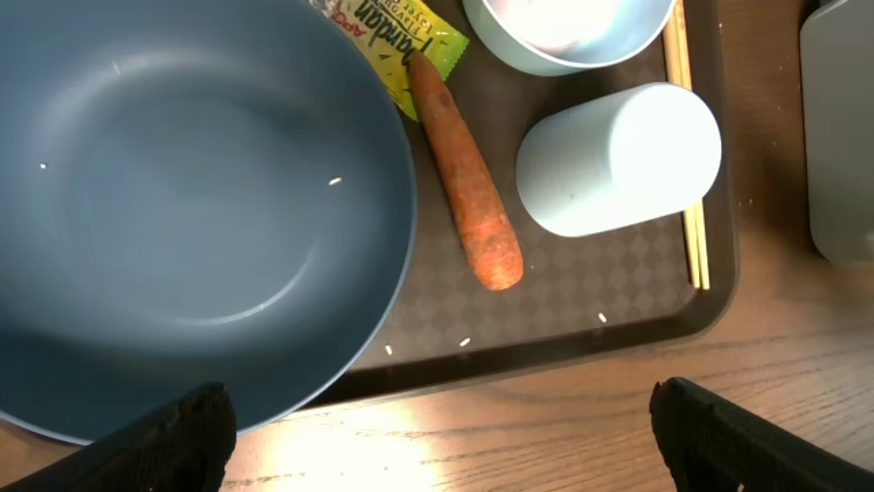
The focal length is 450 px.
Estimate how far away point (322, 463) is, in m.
0.241
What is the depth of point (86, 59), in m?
0.200
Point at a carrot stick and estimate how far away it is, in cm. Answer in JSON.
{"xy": [484, 226], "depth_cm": 23.0}
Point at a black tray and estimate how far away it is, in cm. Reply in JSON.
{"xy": [605, 298], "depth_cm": 27.6}
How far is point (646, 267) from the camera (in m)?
0.283
